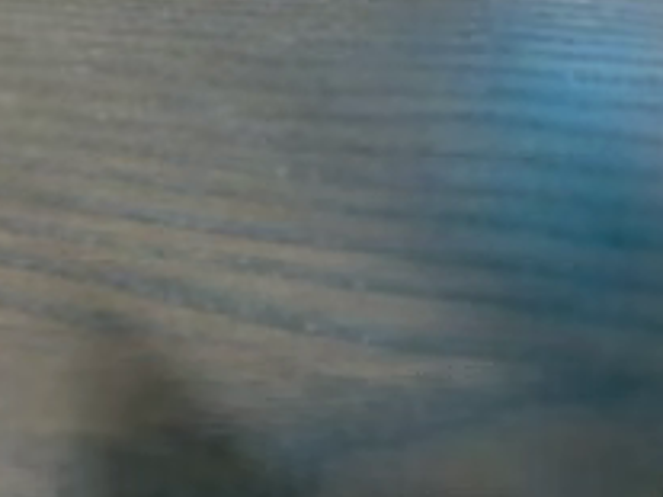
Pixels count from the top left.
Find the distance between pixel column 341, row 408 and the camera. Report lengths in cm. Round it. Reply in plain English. Along the camera's viewing axis, pixel column 341, row 408 is 19 centimeters out.
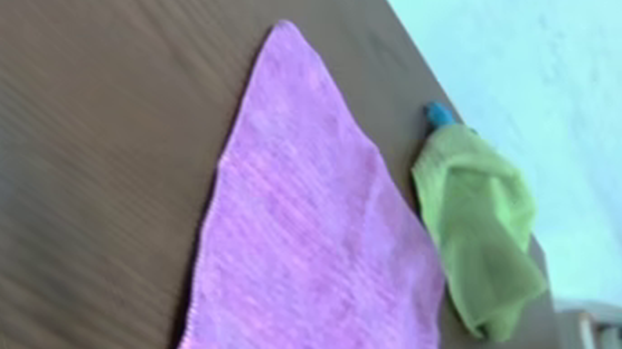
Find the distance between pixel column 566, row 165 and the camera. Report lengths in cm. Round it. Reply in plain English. Along the camera's viewing axis, pixel column 566, row 165 is 100 centimeters out.
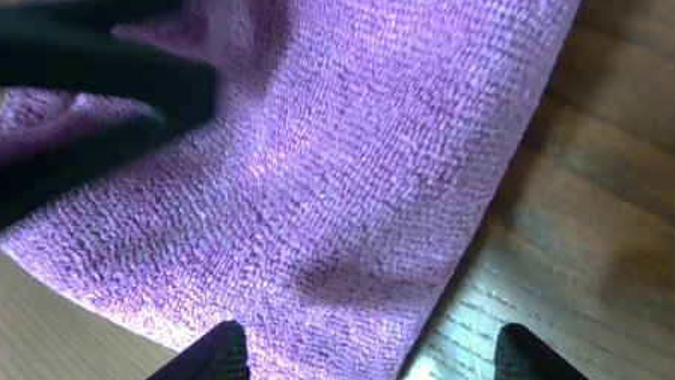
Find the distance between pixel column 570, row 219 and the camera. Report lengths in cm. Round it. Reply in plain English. Along the camera's viewing axis, pixel column 570, row 219 is 11 centimeters out.
